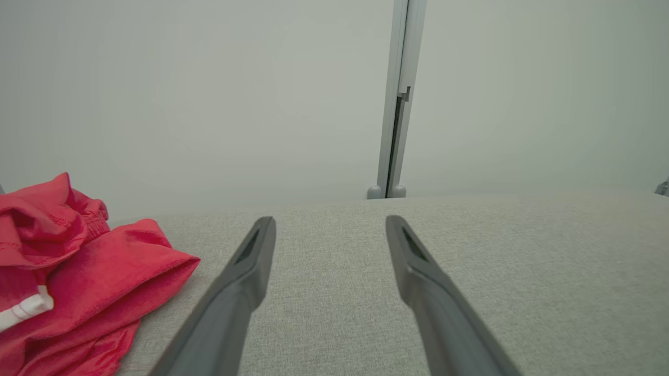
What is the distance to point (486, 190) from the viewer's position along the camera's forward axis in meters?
0.840

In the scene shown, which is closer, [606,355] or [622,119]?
[606,355]

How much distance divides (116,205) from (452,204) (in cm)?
80.6

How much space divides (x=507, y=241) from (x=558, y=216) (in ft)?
0.471

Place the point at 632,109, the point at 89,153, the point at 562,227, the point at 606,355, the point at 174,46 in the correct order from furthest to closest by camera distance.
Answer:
the point at 632,109 > the point at 89,153 > the point at 174,46 > the point at 562,227 > the point at 606,355

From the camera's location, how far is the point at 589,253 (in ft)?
1.029

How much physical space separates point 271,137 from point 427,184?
17.94 inches

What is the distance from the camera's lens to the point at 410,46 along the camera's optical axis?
0.649m

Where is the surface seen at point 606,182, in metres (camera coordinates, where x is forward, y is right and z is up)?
(0.878, 0.899, 0.020)

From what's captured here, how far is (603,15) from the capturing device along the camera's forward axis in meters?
0.654

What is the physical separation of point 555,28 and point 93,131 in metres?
1.113

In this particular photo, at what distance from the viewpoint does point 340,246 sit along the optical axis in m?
0.327

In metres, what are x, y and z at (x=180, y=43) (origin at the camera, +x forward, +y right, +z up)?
(0.589, -0.320, 0.300)

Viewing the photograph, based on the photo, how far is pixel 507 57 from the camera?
678 millimetres

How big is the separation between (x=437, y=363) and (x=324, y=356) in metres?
0.169

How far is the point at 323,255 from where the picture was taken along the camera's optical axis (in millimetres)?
310

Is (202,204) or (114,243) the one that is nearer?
(114,243)

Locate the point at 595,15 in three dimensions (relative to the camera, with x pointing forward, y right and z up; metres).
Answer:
(0.653, 0.632, 0.421)

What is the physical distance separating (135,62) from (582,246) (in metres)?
0.842

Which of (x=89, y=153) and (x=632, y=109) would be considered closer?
(x=89, y=153)

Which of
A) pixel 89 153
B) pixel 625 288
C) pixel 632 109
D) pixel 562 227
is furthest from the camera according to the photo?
pixel 632 109

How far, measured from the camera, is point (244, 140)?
69.0cm

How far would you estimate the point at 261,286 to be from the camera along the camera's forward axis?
0.272ft
